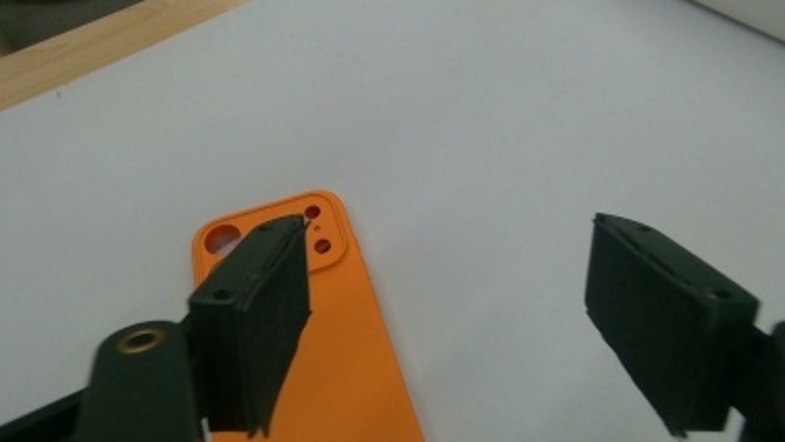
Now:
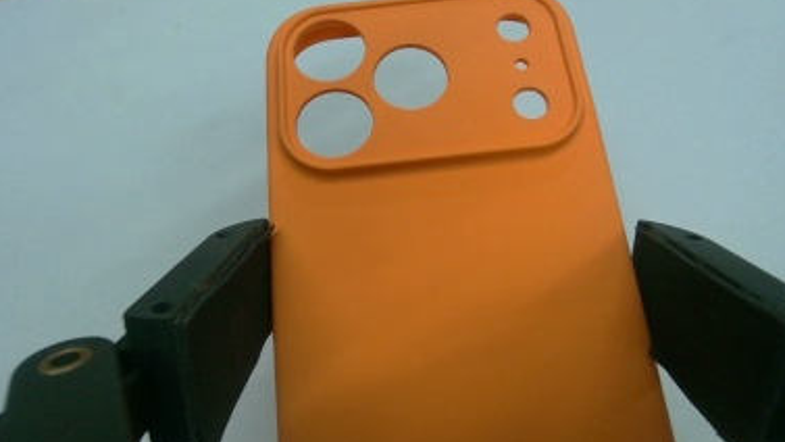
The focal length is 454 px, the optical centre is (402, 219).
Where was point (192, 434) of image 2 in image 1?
on the gripper
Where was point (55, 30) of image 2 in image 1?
[41, 135]
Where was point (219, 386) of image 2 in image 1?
on the gripper
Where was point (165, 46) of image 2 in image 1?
[133, 139]
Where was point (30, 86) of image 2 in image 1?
[23, 181]
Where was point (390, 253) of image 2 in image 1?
hidden
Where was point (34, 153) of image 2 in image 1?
[30, 232]
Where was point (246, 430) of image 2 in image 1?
hidden
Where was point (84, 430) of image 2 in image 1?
on the gripper
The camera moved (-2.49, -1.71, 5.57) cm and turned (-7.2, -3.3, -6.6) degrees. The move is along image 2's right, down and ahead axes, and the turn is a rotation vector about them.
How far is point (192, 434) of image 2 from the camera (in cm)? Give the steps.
In image 1: it moves with the camera, so can't triangulate
Estimated depth ≈ 6.4 cm
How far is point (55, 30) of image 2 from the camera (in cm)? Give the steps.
In image 1: (41, 135)
Lens distortion: small
Corrected for the turn = (41, 135) rotated by (7.2, 3.3, 6.6) degrees = (85, 39)
Disparity in x = 85 - 55 = 30 px
Pixels from centre = 85 - 402 = -317 px
Depth = (focal length * move right - pixels from centre * move ahead) / disparity = (454 * (-2.49) - (-317) * 5.57) / 30 = (-1130.46 - (-1765.69)) / 30 = 635.23 / 30 = 21.2 cm
